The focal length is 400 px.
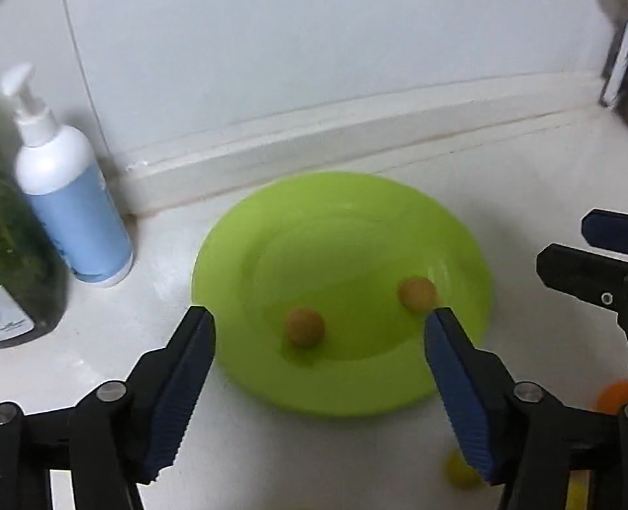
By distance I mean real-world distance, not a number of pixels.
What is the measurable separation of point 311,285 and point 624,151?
19.63 inches

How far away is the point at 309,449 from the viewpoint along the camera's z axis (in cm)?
22.8

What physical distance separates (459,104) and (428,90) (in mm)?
44

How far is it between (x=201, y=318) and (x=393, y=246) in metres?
0.235

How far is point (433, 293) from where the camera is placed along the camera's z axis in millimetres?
273

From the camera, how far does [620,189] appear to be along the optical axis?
382 millimetres

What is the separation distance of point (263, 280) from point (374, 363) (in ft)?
0.347

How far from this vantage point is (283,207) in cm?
34.1

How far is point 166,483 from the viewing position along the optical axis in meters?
0.208

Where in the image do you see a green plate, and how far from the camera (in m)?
(343,225), 0.340 m

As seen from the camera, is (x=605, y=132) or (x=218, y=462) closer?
(x=218, y=462)

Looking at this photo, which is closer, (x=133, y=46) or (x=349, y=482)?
(x=349, y=482)

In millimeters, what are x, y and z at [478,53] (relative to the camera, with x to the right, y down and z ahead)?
(188, -225, 384)

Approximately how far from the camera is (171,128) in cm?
32.3

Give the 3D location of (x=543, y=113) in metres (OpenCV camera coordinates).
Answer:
(0.329, -0.195, 0.478)

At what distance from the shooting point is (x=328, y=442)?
230 mm

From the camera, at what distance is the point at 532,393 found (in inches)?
2.95

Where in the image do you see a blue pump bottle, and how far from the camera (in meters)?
(73, 198), 0.229 meters

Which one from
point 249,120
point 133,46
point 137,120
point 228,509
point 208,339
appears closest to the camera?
point 208,339
